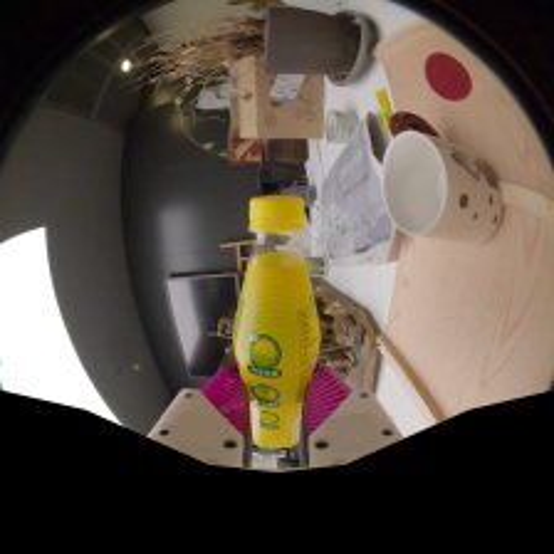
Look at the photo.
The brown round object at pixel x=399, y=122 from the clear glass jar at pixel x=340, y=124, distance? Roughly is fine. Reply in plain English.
From the brown round object at pixel x=399, y=122 to the clear glass jar at pixel x=340, y=124 it is 27 centimetres.
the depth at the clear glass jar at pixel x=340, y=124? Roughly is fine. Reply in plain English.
In this image, the depth of the clear glass jar at pixel x=340, y=124 is roughly 35 centimetres.
